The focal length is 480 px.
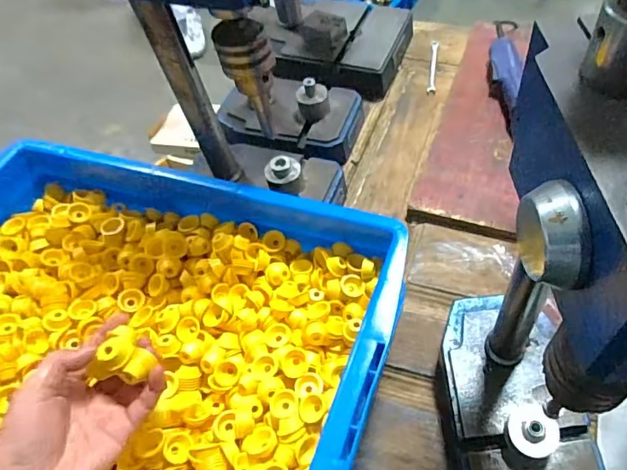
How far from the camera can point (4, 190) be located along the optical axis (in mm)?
621

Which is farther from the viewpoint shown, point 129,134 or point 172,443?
point 129,134

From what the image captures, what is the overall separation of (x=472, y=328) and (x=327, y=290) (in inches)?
6.05

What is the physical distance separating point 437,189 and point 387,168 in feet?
0.272

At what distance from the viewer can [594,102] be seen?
0.187m

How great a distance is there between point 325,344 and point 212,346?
0.110 metres

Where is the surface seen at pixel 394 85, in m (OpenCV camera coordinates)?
(0.136, -0.244, 0.761)

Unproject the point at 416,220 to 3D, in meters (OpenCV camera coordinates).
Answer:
(0.137, -0.020, 0.611)

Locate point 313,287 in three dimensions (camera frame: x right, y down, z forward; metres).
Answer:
(0.003, 0.055, 0.512)

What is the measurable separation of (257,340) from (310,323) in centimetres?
5.3

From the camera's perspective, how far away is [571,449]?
0.389 metres

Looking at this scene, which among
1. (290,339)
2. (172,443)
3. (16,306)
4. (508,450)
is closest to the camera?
(508,450)

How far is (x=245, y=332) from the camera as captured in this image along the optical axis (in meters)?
0.496

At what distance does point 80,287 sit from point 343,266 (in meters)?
0.278

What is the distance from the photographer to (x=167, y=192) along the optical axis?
0.589 metres

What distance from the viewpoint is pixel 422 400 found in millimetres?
484

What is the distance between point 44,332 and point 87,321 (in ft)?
0.122

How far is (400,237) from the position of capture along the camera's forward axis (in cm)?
45.9

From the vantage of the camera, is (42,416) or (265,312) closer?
(42,416)

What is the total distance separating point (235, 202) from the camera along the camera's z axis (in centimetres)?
54.4

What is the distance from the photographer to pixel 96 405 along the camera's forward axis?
40.8cm

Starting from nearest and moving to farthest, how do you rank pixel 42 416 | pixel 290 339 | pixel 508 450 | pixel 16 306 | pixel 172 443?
pixel 42 416 < pixel 508 450 < pixel 172 443 < pixel 290 339 < pixel 16 306

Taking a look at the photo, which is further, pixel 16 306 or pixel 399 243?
pixel 16 306
